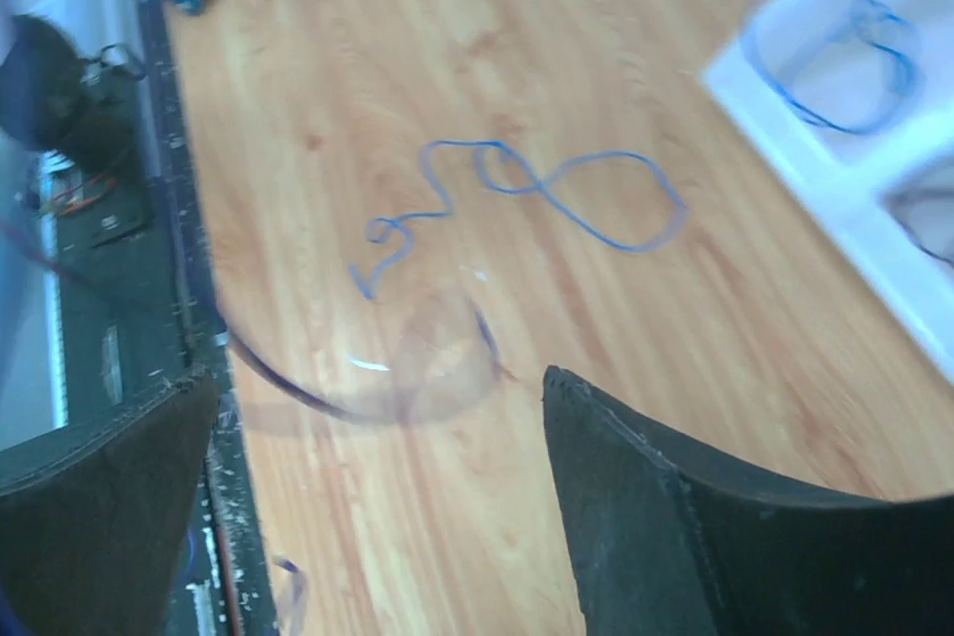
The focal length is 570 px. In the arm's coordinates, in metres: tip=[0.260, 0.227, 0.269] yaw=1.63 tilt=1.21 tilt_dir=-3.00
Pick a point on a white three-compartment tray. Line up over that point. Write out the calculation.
White three-compartment tray: pixel (845, 171)
Spot straight below the gripper: (475, 459)
Offset right in the picture ≈ 0.227 m
Offset up in the picture ≈ 0.153 m
Picture right, in the arm's axes = (cos(yaw), sin(yaw)) = (cos(1.63), sin(1.63)) = (-0.059, 0.998)
Picture up, in the arm's axes = (-sin(yaw), cos(yaw)) = (-0.998, -0.059)
Move = offset right × picture right + offset up × picture up = 0.227 × (-0.059, 0.998) + 0.153 × (-0.998, -0.059) = (-0.166, 0.218) m
Goal = tip + move = (0.260, 0.227) + (-0.166, 0.218) = (0.094, 0.445) m
Length of the move = √((-0.166)² + 0.218²) = 0.274 m
Lined up before the move (within 0.02 m)? 0.274 ≥ 0.02, so no
